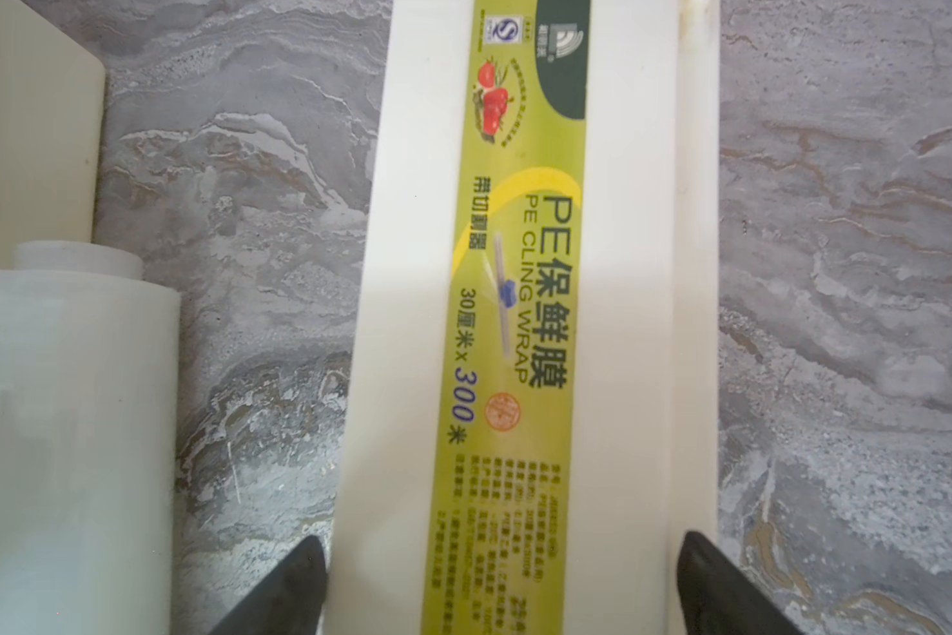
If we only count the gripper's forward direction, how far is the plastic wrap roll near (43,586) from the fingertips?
Roughly 2.5 cm.
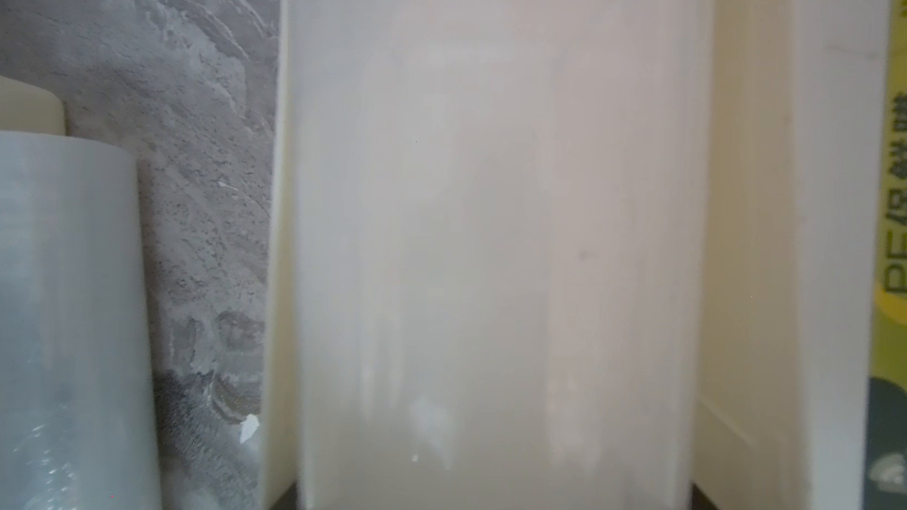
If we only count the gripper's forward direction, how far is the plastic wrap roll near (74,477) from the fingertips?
Roughly 1.1 cm.
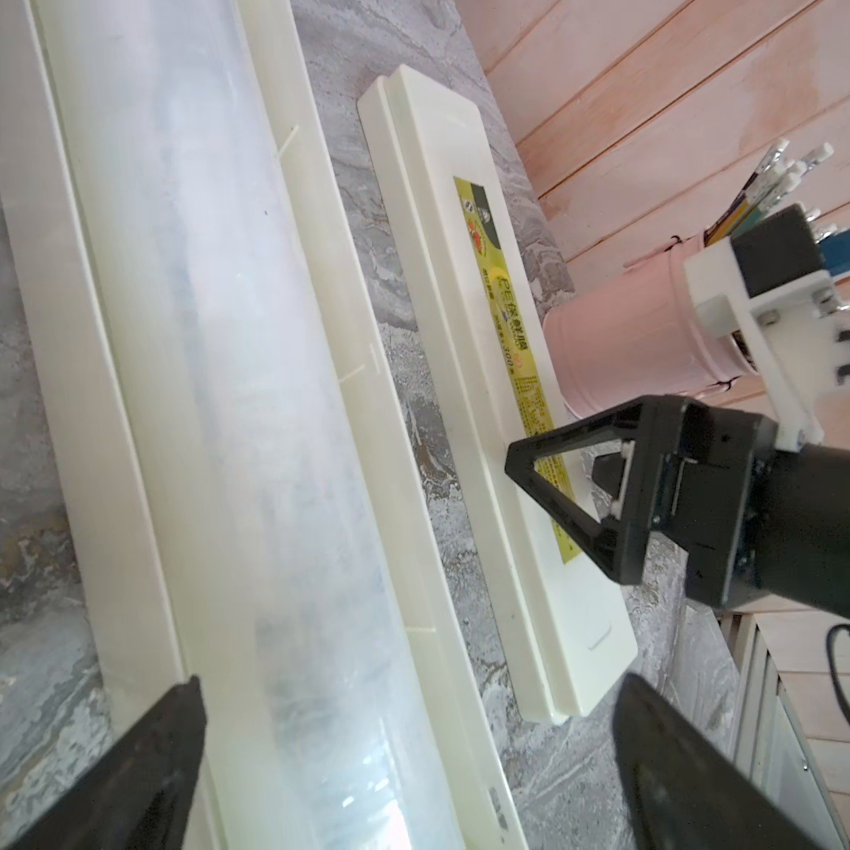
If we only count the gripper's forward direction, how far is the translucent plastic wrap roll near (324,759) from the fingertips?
Roughly 0.6 cm.
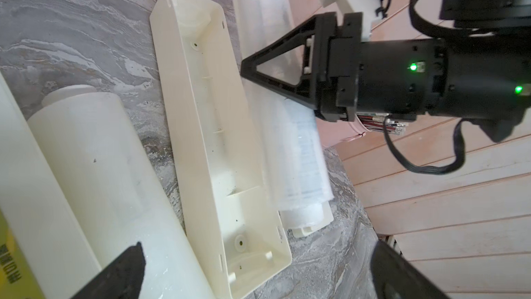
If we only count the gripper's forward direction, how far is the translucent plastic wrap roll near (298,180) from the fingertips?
Roughly 8.7 cm.
